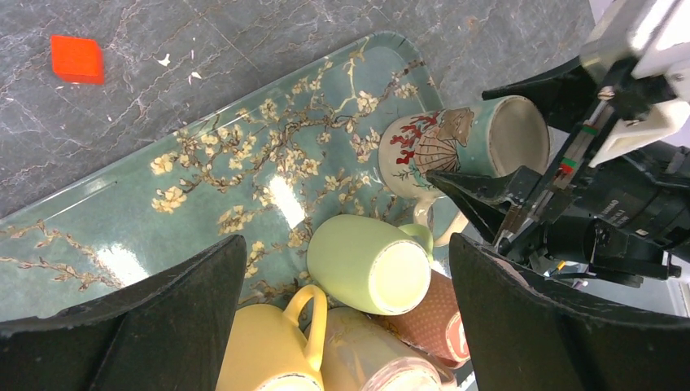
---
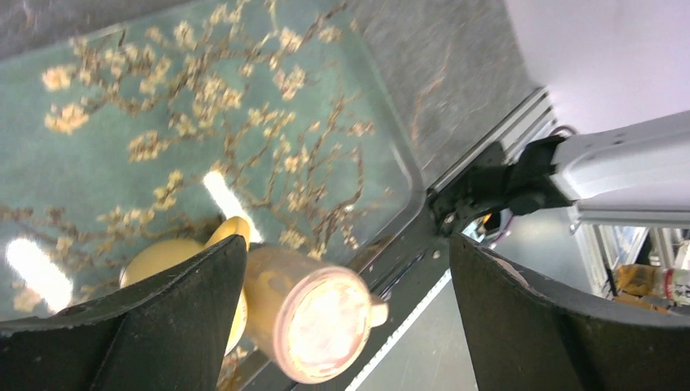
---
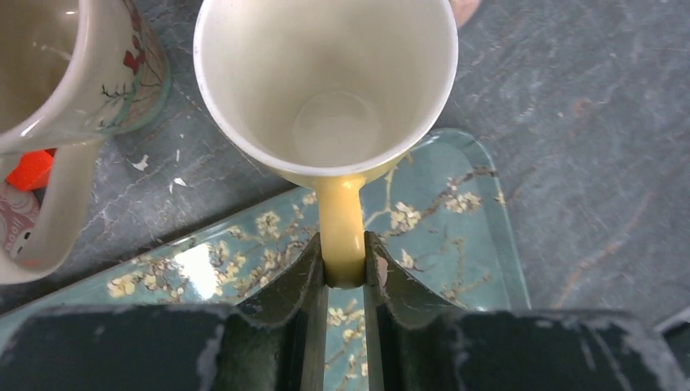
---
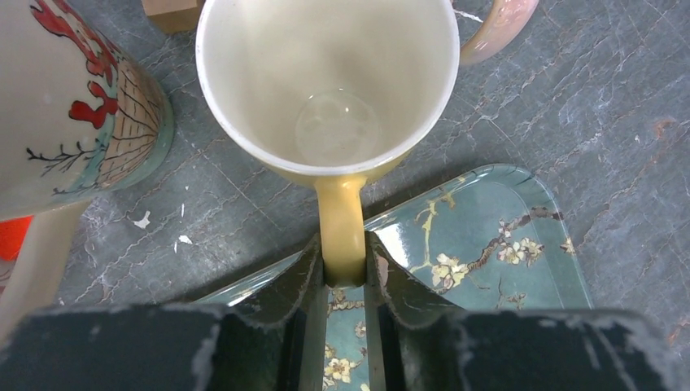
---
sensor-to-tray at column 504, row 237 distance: 0.233 m
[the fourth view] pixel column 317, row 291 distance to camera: 0.105 m
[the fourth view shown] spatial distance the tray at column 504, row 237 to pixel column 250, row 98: 0.183 m
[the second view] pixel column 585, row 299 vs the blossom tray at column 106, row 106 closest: pixel column 585, row 299
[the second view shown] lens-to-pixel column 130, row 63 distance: 0.282 m
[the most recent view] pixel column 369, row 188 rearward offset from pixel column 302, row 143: 0.038 m
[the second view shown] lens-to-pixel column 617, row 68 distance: 0.582 m
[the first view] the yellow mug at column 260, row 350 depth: 0.250 m
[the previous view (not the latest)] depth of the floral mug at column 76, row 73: 0.095 m
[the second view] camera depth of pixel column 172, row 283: 0.092 m
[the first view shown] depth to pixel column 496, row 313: 0.099 m
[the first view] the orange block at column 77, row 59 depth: 0.241 m
